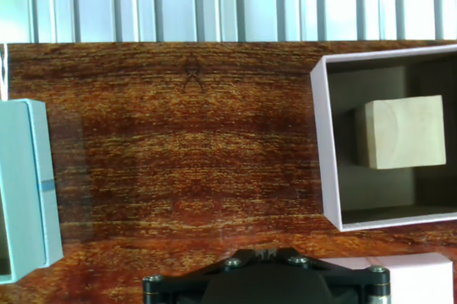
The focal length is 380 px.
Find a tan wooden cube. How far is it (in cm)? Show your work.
Location: (401, 132)
Endpoints: (402, 98), (407, 166)
Size in the image = sqrt((407 - 402)^2 + (166 - 98)^2) = 68 px
Physical size ≈ 5.9 cm
Depth = focal length * physical size / size in the image = 380 * 5.9 / 68 = 33.0 cm
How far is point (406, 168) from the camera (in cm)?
39.2
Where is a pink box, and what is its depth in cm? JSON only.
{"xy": [326, 152], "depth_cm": 34.3}
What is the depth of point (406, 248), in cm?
39.6
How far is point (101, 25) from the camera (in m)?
0.374
